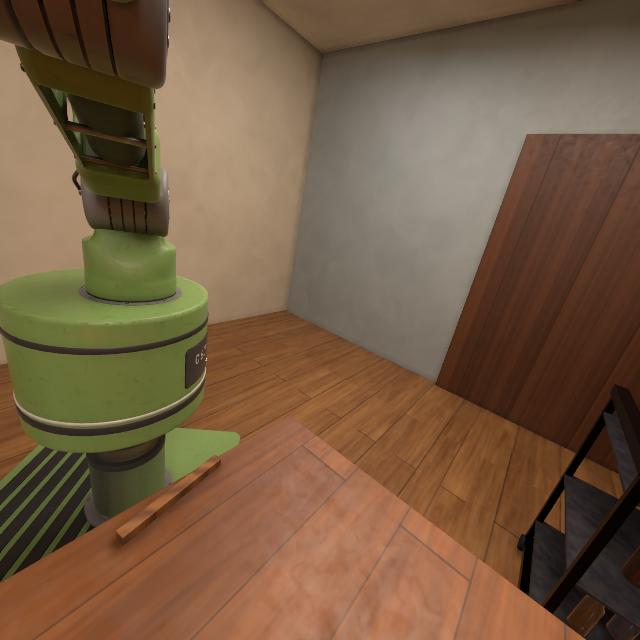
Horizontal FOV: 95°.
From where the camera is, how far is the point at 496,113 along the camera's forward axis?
214.5 cm

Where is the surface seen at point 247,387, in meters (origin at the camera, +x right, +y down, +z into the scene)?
(-0.540, 0.503, 2.178)

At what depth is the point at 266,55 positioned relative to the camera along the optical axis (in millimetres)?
2544

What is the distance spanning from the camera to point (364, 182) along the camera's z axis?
2889mm

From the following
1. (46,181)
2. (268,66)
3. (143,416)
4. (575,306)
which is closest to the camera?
(143,416)

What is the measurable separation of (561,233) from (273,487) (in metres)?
2.429

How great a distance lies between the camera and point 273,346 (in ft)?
9.420

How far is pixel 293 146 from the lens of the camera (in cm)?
309.3

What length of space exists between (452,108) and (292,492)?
2.887 metres

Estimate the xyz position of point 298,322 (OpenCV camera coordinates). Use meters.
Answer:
(-0.264, 0.031, 3.585)

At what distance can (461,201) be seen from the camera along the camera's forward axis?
93.78 inches

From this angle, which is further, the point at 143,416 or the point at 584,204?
the point at 584,204

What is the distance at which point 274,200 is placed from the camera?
3.151 metres

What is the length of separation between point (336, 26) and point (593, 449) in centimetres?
388.0

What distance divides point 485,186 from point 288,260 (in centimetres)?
218.3

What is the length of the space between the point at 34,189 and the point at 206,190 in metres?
1.132

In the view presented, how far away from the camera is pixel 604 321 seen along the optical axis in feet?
6.322

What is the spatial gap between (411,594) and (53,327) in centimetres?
65.4

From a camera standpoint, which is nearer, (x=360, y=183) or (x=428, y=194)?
(x=428, y=194)

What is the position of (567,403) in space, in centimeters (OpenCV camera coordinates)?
(179.6, 60.6, 212.1)

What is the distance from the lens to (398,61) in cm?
250.9

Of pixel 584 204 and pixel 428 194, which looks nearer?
pixel 584 204

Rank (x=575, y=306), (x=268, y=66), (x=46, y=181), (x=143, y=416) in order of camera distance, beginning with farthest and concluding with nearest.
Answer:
(x=268, y=66)
(x=575, y=306)
(x=46, y=181)
(x=143, y=416)
